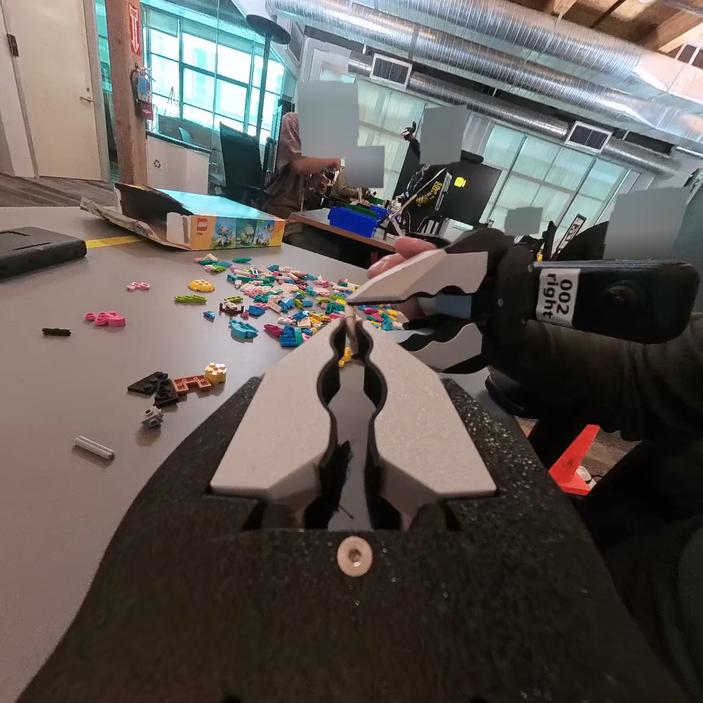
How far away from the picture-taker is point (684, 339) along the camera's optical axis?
276 mm

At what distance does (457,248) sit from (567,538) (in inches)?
5.92

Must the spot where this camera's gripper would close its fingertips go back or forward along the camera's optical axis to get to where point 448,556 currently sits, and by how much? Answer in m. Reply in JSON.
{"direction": "back", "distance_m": 0.102}

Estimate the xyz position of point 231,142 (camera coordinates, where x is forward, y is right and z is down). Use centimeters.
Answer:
(190.4, -77.4, -134.8)

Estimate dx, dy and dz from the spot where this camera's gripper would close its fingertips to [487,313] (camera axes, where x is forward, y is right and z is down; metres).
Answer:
(0.053, 0.095, -0.011)

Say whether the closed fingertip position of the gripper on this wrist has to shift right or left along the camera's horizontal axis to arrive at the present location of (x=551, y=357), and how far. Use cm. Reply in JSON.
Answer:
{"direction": "right", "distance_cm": 20.2}

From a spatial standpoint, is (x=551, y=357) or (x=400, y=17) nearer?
(x=551, y=357)

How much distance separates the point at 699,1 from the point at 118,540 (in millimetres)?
5596

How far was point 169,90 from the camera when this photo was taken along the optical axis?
176.26 inches

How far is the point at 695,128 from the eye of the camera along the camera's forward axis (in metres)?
3.809

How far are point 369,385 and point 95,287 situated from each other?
0.362 m

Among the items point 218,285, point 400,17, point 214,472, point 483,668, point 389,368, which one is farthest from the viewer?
point 400,17

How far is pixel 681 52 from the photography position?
3386mm

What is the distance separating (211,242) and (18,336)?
1.189ft

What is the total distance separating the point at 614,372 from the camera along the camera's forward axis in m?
0.302

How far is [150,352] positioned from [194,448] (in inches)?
8.90

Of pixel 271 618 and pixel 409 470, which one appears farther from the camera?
pixel 409 470

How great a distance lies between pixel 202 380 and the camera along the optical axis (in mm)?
233

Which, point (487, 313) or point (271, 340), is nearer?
point (487, 313)

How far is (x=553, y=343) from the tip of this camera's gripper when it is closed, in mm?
248

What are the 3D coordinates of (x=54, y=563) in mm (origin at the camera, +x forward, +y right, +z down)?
(122, -123, 87)

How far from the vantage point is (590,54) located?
3.351 meters

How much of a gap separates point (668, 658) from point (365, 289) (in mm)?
271

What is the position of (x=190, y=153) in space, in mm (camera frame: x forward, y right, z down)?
(3698, -2022, -2486)

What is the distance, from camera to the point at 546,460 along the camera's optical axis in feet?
1.486

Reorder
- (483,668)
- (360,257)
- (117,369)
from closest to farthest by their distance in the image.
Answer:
1. (483,668)
2. (117,369)
3. (360,257)

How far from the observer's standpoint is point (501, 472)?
0.067 m
